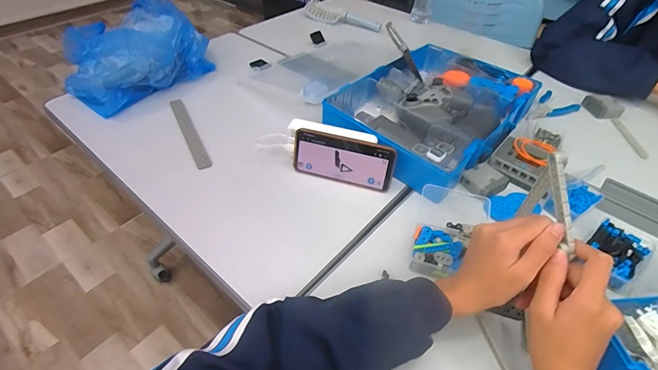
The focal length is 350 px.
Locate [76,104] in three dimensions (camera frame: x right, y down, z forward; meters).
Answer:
(-0.511, -0.164, 0.693)

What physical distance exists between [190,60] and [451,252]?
0.663m

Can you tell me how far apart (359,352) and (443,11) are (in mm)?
1381

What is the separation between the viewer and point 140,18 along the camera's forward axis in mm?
776

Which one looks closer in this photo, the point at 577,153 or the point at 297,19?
the point at 577,153

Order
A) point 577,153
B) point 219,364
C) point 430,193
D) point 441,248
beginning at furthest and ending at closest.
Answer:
1. point 577,153
2. point 430,193
3. point 441,248
4. point 219,364

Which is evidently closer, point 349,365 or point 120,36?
point 349,365

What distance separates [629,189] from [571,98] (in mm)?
268

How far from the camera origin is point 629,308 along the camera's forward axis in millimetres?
368

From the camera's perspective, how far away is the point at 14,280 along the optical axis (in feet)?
3.451

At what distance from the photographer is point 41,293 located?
1016mm

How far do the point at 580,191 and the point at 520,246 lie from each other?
0.278 metres

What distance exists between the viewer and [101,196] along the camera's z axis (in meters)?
1.283

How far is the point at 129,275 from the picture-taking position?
109.4 centimetres

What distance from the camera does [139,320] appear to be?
3.320ft

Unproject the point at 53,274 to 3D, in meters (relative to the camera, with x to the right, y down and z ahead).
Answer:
(-0.853, 0.276, 1.062)

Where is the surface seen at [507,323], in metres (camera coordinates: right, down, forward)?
(0.214, 0.166, 0.421)

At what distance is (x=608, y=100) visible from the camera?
0.731 metres

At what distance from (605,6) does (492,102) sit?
1.379ft

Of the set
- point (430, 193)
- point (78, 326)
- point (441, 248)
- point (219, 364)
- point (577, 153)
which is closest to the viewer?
point (219, 364)

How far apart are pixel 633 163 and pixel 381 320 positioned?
0.601 meters

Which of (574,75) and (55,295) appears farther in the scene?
(55,295)

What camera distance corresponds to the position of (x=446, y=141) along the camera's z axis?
554 mm
